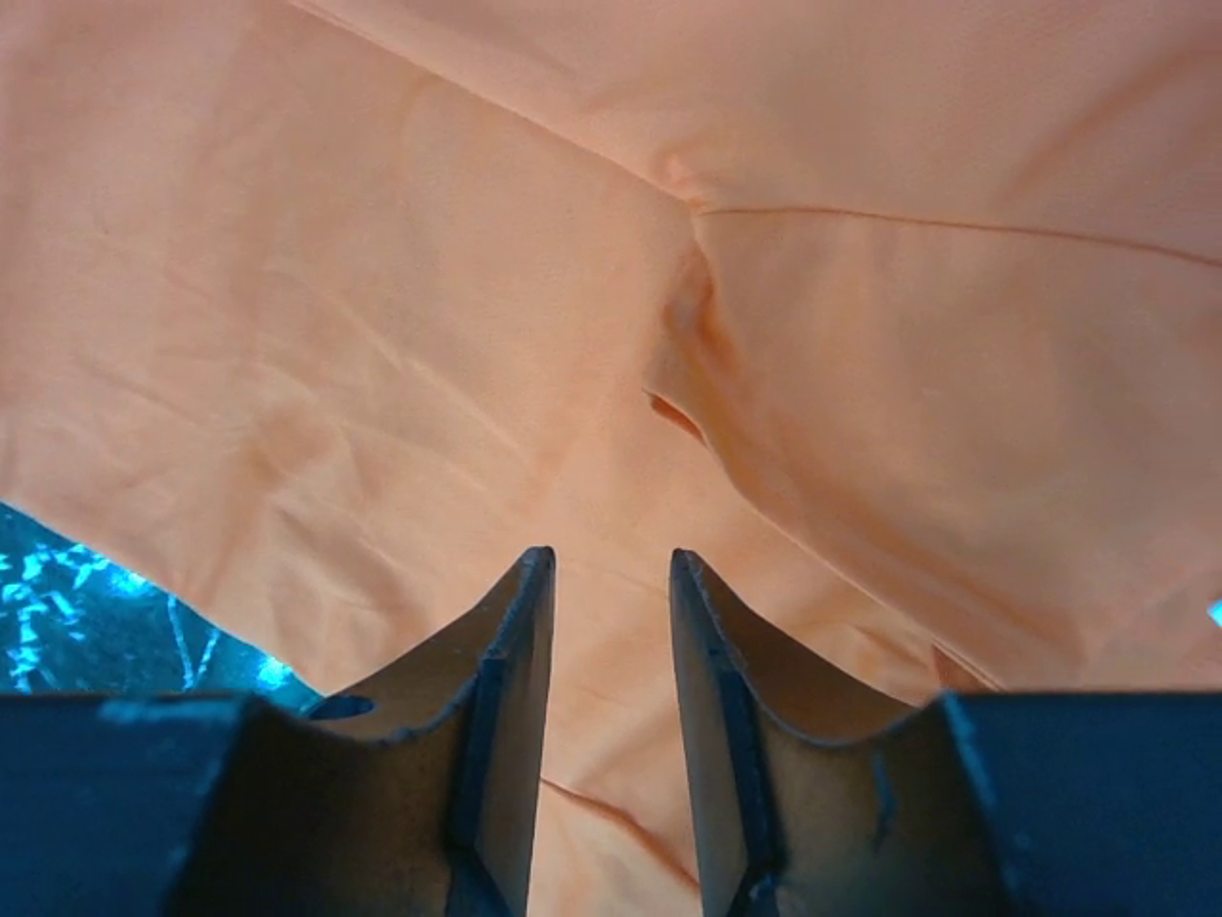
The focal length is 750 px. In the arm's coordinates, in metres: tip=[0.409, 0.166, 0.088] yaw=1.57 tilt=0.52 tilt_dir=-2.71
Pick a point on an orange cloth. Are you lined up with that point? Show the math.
Orange cloth: at (358, 272)
Spot straight below the gripper: (675, 432)
Gap right in the image ≈ -0.097 m
Gap up in the image ≈ 0.044 m
Image right, in the arm's axes = (cos(yaw), sin(yaw)) = (cos(1.57), sin(1.57)) = (0.001, 1.000)
Image up, in the arm's axes = (-sin(yaw), cos(yaw)) = (-1.000, 0.001)
Move = gap right * image right + gap up * image up = -0.097 * (0.001, 1.000) + 0.044 * (-1.000, 0.001) = (-0.044, -0.097) m
New position = tip + move = (0.409, 0.166) + (-0.044, -0.097) = (0.365, 0.069) m
Length of the move = sqrt((-0.044)^2 + (-0.097)^2) = 0.107 m
Lined up (within 0.02 m)? 0.107 >= 0.02, so no
